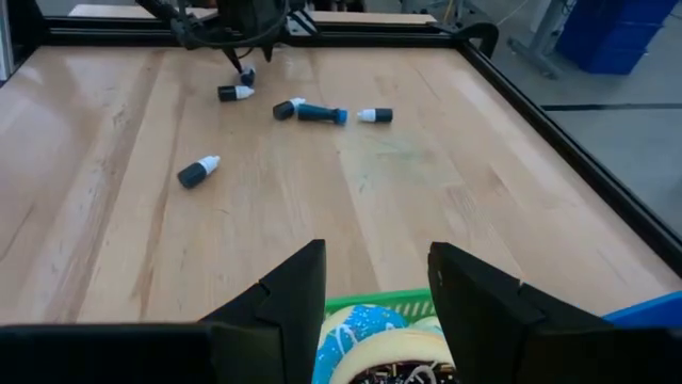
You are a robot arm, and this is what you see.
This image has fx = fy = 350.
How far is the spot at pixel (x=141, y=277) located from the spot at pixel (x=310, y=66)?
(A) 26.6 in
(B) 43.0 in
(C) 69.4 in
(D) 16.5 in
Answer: (D) 16.5 in
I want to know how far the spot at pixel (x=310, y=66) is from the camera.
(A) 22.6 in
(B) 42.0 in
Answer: (A) 22.6 in
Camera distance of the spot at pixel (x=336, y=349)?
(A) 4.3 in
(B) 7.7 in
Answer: (B) 7.7 in
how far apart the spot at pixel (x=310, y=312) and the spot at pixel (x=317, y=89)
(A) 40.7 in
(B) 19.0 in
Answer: (B) 19.0 in
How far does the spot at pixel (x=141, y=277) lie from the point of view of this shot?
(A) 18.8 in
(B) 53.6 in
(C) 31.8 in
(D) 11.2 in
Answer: (D) 11.2 in
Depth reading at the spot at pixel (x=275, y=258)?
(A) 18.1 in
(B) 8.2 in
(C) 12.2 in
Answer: (C) 12.2 in
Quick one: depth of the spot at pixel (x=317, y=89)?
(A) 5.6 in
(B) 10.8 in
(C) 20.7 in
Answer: (C) 20.7 in
